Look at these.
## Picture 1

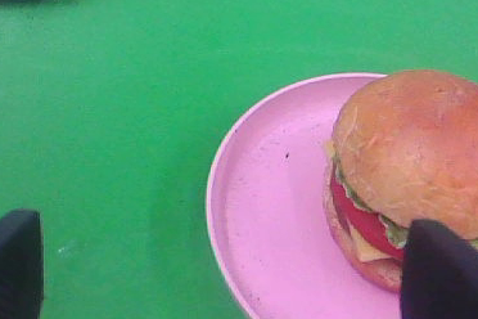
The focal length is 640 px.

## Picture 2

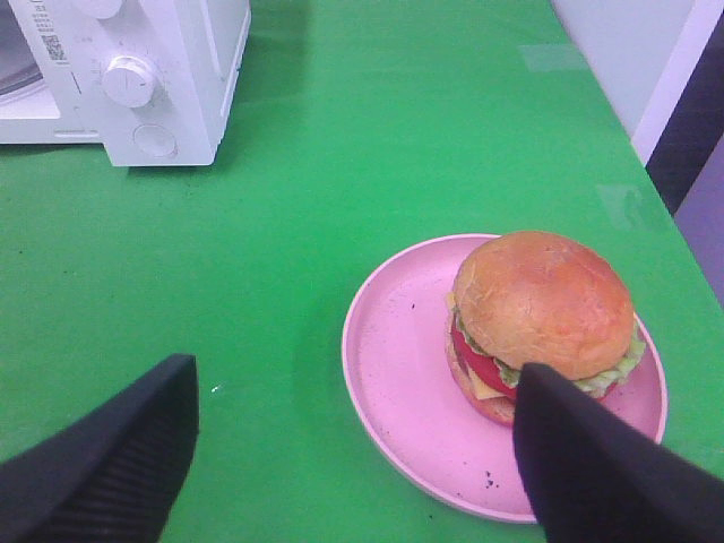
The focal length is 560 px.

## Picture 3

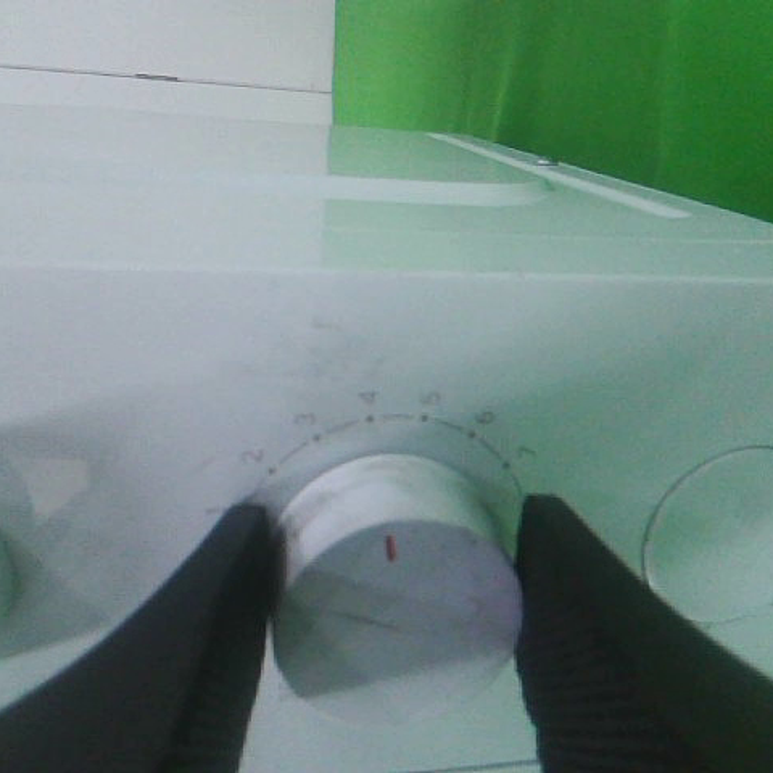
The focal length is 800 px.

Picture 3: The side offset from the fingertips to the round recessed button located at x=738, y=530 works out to 0.060 m to the right.
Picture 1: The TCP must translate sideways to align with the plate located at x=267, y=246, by 0.028 m to the right.
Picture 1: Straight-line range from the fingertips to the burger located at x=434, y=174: 0.198 m.
